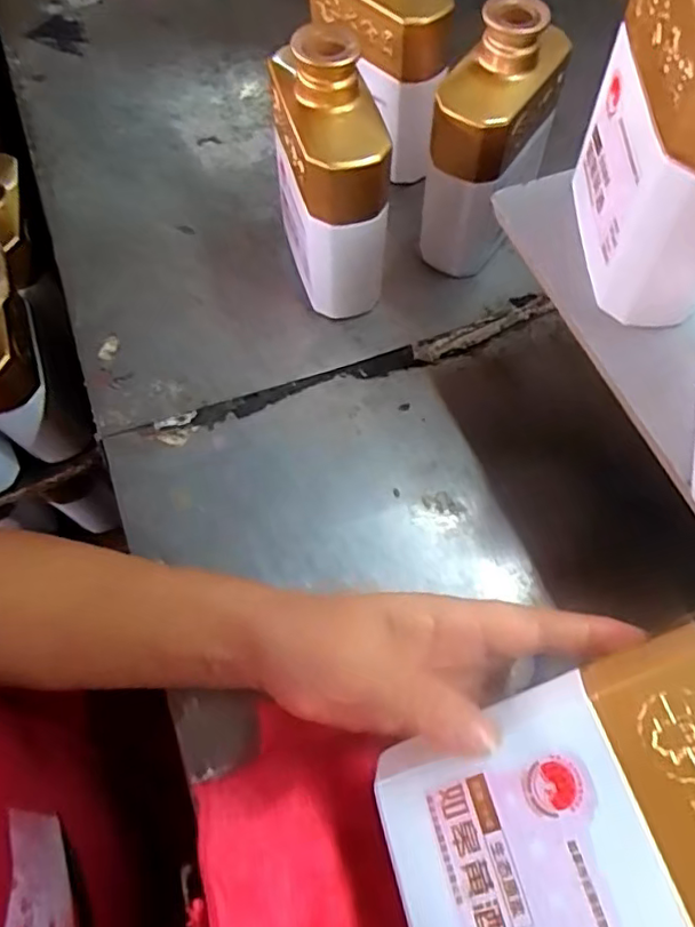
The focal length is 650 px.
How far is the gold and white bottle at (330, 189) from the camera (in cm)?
41.8
